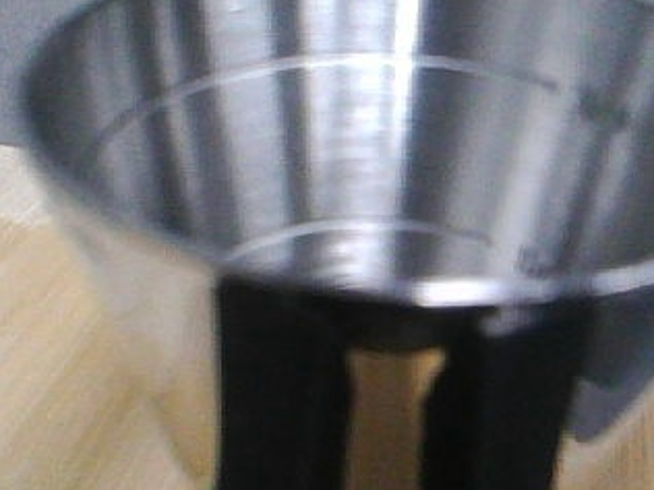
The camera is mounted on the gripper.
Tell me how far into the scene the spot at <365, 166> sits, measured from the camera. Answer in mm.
121 millimeters
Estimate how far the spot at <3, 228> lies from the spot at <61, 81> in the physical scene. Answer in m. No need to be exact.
0.24 meters
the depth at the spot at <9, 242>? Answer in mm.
307 millimeters
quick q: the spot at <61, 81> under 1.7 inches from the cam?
nope
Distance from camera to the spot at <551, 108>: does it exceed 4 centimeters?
yep
